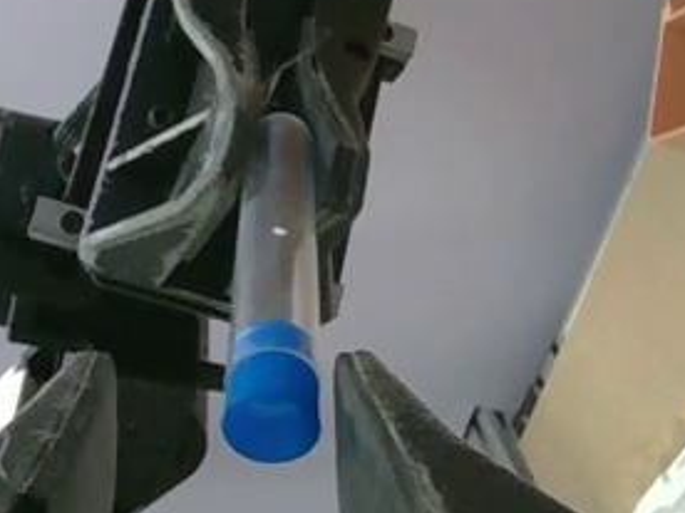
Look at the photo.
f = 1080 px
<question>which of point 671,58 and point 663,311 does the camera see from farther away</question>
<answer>point 663,311</answer>
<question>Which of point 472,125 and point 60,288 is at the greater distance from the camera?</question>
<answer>point 472,125</answer>
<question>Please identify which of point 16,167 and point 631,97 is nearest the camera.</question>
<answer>point 16,167</answer>
